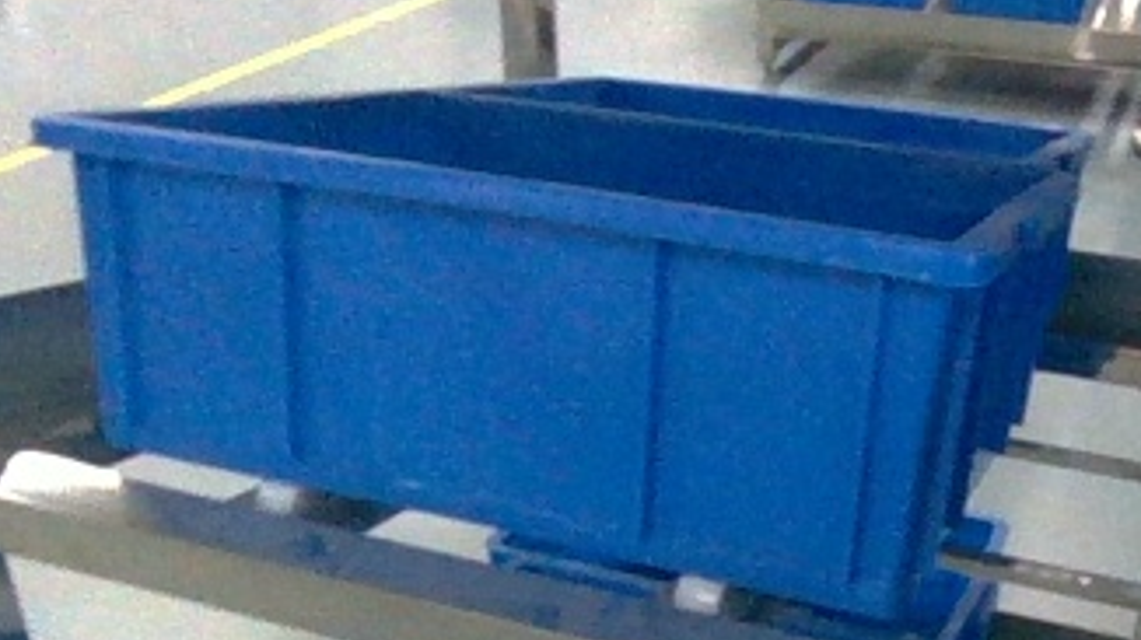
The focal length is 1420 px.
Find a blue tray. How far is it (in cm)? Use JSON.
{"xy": [666, 344], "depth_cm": 61.9}
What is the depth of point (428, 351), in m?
0.661
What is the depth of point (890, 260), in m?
0.567
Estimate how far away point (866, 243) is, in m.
0.568
